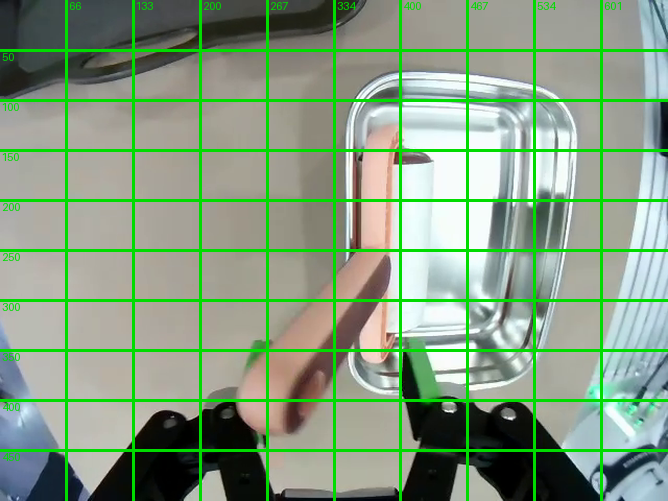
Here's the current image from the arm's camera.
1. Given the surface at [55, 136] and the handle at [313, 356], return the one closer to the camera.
The handle at [313, 356].
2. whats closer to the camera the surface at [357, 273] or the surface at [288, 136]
The surface at [357, 273].
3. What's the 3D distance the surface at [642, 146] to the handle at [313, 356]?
Around 29.9 centimetres.
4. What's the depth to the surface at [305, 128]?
Around 22.5 centimetres.
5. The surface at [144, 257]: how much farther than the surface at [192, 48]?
Around 7.2 centimetres.
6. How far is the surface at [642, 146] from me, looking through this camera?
Around 22.1 centimetres.
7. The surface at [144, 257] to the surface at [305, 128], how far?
Around 14.7 centimetres.
